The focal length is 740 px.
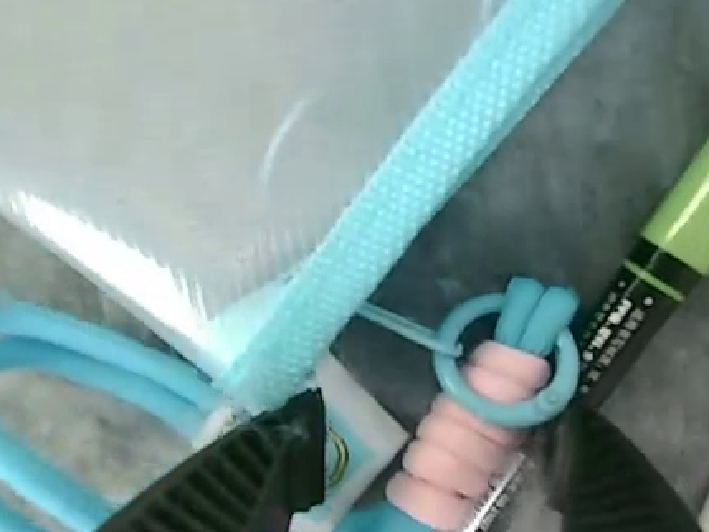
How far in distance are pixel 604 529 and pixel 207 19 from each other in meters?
0.098

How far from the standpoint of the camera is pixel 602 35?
0.396 ft

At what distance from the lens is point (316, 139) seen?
12.7 cm

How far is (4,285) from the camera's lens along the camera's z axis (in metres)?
0.138

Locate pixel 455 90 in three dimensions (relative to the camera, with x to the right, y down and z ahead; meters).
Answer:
(0.015, -0.026, 0.109)

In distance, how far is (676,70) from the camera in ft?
0.394

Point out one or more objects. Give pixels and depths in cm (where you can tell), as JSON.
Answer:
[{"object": "blue ring", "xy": [524, 412]}, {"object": "green marker", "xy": [663, 270], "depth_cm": 11.9}]

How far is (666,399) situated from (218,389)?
0.079 m

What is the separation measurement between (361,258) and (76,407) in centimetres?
6.5

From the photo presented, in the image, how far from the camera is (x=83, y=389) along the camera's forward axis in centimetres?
14.0

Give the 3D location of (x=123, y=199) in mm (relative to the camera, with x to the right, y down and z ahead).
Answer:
(-41, -12, 132)

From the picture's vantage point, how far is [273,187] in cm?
12.9

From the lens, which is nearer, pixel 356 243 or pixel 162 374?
pixel 356 243

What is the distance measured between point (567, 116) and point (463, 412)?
0.053 meters

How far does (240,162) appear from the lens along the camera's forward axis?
0.129m

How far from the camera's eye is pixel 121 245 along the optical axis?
13.4 centimetres
